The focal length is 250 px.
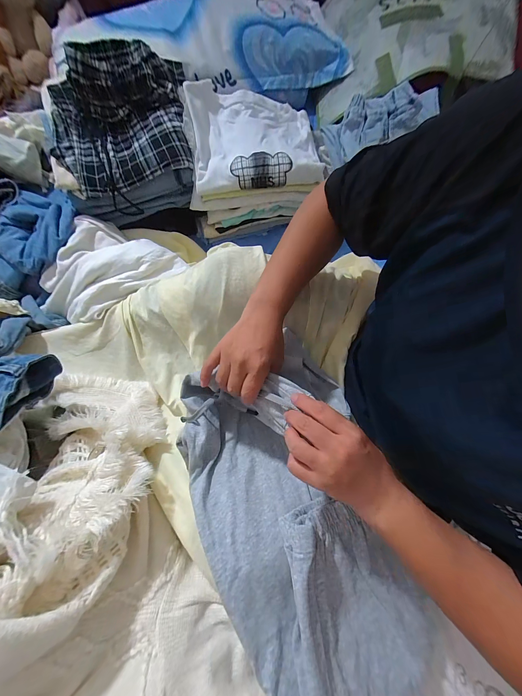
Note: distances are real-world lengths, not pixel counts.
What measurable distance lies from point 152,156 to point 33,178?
13.65 inches

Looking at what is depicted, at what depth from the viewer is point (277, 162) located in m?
0.473

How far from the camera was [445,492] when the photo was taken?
252mm

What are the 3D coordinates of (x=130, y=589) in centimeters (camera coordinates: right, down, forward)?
(-15.2, 28.2, 29.1)

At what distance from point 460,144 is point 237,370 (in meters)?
0.280

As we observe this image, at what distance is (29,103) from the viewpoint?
0.561 m

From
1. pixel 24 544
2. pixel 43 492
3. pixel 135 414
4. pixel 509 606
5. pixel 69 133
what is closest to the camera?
pixel 509 606

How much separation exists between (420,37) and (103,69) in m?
0.723

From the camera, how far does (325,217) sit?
12.91 inches

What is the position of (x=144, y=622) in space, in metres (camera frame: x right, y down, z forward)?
(-0.132, 0.311, 0.282)

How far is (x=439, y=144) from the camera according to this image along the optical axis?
0.203m

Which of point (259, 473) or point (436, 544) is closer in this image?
point (436, 544)

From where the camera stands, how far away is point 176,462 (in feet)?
1.245

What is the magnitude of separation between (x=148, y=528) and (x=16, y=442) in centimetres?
21.6

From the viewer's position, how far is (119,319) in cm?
47.1

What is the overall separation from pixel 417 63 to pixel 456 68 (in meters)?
0.088

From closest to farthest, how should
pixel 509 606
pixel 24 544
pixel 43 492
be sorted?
1. pixel 509 606
2. pixel 24 544
3. pixel 43 492

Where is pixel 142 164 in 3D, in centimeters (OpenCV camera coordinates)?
(-22.0, -34.1, 46.1)

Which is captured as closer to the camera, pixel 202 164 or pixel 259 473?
pixel 259 473

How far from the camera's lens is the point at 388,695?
267mm

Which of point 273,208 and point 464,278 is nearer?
point 464,278

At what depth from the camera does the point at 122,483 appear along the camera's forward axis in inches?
12.25

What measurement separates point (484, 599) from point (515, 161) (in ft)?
1.096
